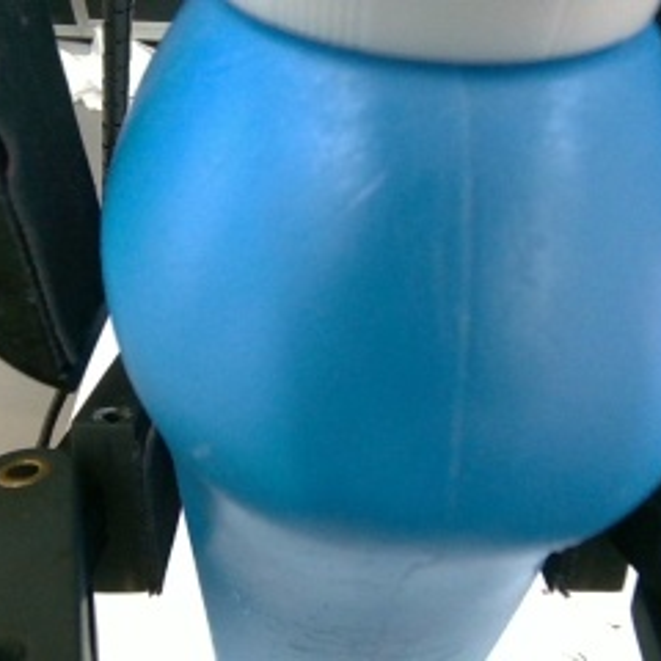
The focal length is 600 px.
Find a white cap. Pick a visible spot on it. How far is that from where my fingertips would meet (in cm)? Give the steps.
Where the fingertips would meet: pixel (330, 365), depth ≈ 11.2 cm
White cap: pixel (444, 31), depth ≈ 4.2 cm
Ahead = object depth − fingertip depth = 4.2 − 11.2 = -7.0 cm
Right of the fingertips ≈ 0.3 cm
Down from the fingertips ≈ -2.7 cm
Straight-line distance = √(ahead² + right² + down²) = √((-7.0)² + 0.3² + (-2.7)²) = 7.5 cm
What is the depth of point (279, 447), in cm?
5.4
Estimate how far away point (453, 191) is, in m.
0.045
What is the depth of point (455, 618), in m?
0.075
